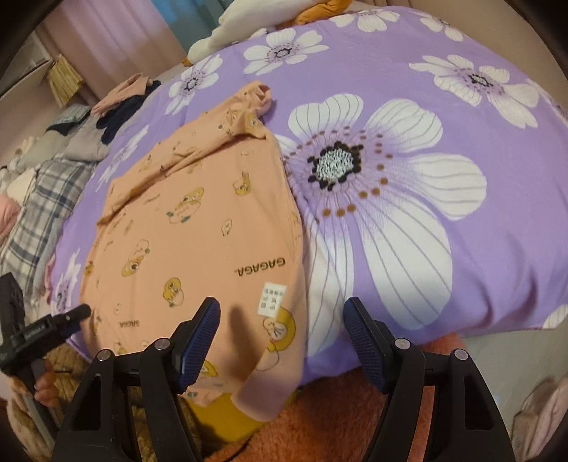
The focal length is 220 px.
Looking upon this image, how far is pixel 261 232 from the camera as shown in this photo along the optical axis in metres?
0.15

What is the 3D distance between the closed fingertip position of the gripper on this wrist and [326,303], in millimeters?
26

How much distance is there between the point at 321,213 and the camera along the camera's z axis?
0.14m

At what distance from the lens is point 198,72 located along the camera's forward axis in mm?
485

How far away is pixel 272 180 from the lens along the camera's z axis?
161mm

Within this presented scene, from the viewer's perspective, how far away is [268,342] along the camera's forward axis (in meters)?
0.11

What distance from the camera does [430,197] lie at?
11.7cm

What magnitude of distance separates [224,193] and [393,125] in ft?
0.54

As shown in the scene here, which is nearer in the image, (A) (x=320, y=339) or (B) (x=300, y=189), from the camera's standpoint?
(A) (x=320, y=339)

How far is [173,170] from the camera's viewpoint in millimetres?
255

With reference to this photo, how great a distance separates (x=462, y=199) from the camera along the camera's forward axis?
0.351ft

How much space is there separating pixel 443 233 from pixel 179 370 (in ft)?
0.48

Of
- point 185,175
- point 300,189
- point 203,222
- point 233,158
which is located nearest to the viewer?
point 300,189

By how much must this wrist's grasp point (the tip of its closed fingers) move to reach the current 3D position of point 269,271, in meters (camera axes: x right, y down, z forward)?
(-0.009, -0.020, 0.003)

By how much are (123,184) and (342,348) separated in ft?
1.34

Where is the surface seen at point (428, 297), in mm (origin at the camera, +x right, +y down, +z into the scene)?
(79, 29, 98)

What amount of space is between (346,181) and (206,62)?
676mm

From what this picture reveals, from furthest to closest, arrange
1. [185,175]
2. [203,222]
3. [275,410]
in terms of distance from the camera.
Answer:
[185,175], [203,222], [275,410]

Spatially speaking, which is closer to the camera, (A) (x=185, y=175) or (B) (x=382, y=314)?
(B) (x=382, y=314)

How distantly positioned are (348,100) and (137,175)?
13.14 inches

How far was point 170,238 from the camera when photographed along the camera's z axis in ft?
0.60

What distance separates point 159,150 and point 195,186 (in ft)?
0.60

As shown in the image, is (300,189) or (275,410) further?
(300,189)

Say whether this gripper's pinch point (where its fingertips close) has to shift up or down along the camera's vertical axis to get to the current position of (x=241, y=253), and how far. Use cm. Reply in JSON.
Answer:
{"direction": "up", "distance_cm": 3.0}

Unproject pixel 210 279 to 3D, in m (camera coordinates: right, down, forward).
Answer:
(-0.050, 0.025, 0.145)

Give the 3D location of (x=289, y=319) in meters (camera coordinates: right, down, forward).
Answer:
(0.003, 0.039, 0.109)

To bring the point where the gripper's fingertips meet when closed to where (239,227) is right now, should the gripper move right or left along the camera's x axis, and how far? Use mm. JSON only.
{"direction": "left", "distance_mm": 33}
